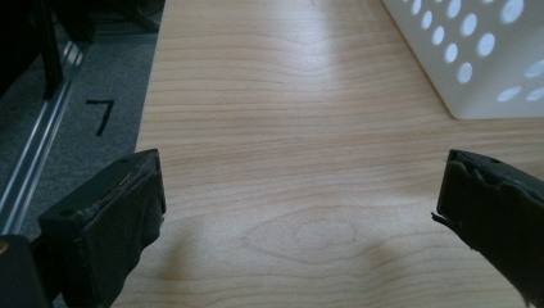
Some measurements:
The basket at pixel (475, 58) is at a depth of 12cm.
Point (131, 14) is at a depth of 114cm.
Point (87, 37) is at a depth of 117cm.
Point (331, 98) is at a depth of 15cm.
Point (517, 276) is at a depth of 7cm.
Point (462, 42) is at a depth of 13cm.
